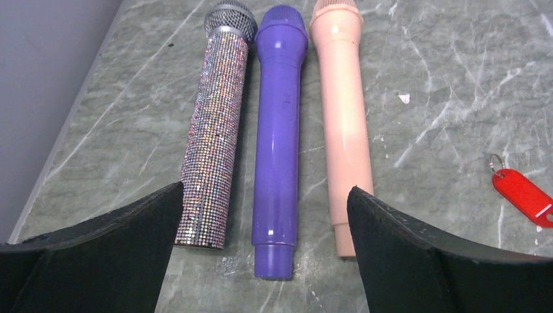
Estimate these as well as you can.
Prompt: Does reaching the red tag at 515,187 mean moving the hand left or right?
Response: Right, judging by the image.

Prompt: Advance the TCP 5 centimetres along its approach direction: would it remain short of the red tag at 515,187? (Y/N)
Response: N

